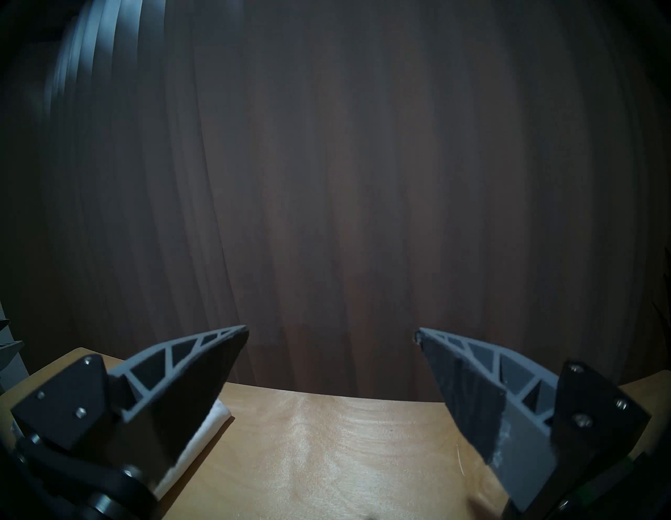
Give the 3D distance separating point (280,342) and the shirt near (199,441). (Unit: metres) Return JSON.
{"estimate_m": 0.736}
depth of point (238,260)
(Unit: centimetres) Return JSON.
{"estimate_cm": 94.2}
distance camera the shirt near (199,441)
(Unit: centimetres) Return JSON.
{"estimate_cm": 26.2}
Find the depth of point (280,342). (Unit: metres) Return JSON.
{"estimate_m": 0.987}
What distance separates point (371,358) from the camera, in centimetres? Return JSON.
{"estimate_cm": 89.1}
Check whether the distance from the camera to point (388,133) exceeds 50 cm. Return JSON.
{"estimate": true}
